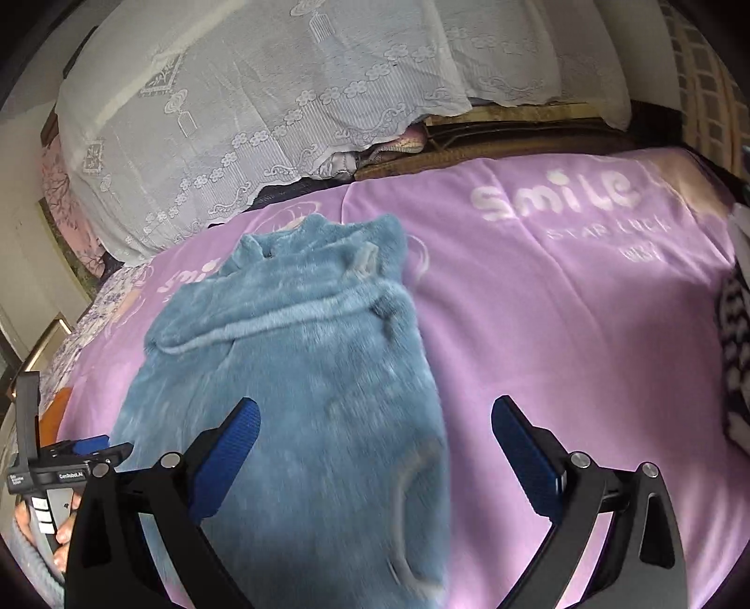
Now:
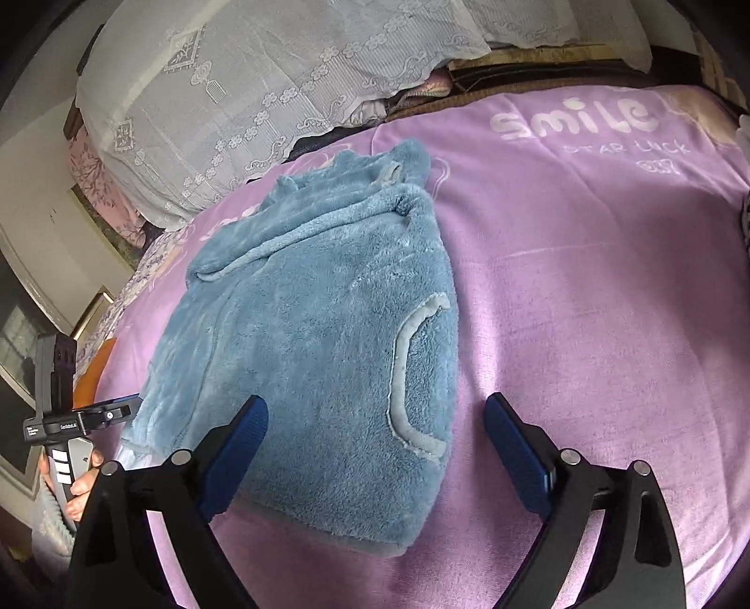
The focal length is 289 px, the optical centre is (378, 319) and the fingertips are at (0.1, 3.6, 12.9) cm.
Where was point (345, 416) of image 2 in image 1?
[345, 559]
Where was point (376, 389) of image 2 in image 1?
[375, 539]
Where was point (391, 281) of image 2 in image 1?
[379, 418]
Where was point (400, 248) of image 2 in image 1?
[385, 375]
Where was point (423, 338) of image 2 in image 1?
[418, 493]
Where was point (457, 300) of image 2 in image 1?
[447, 437]
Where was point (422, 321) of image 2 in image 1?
[416, 474]
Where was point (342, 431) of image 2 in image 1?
[344, 573]
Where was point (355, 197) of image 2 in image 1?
[329, 290]
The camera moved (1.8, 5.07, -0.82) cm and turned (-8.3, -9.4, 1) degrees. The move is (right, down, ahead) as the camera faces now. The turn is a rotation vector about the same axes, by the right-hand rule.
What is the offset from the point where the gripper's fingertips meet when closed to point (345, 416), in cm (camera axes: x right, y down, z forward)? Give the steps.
Same point in image 1: (345, 559)
Lens distortion: too large to triangulate
Depth ~ 11.5 cm
Right of the camera ~ -1.4 cm
Down from the camera ~ 4.1 cm
From the fingertips = (right, down, depth) - fingertips = (-1.4, 4.1, 11.5) - (0.1, 3.6, 12.9) = (-1.5, 0.5, -1.4) cm
Between the fingers? yes
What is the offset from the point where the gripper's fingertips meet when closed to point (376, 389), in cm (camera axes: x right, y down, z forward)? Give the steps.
Same point in image 1: (375, 539)
Lens distortion: too large to triangulate
Depth ~ 11.7 cm
Right of the camera = (x - centre x) * depth / focal length = (376 - 378) * 11.7 / 289 = -0.1 cm
Down from the camera = (y - centre y) * depth / focal length = (389 - 319) * 11.7 / 289 = 2.8 cm
From the fingertips = (right, down, depth) - fingertips = (-0.1, 2.8, 11.7) - (0.1, 3.6, 12.9) = (-0.2, -0.8, -1.2) cm
Between the fingers? maybe
